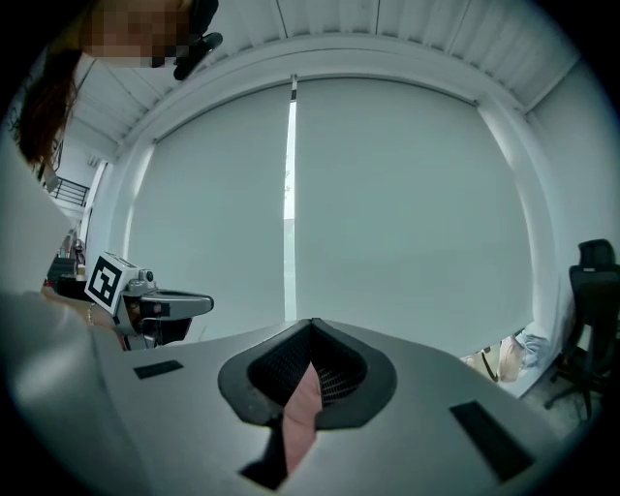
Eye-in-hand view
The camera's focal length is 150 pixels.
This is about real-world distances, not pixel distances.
| straight-line distance the spot at pixel (268,134) to the spot at pixel (308,277) | 85.2 centimeters |
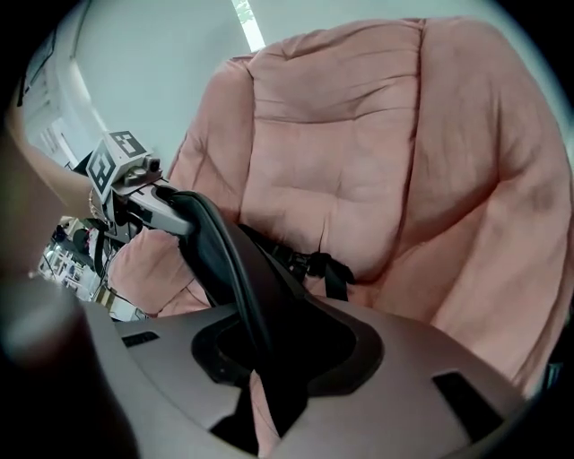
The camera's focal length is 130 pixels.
| straight-line distance the spot at pixel (394,189) to the spot at pixel (169,229) | 32.0 centimeters |
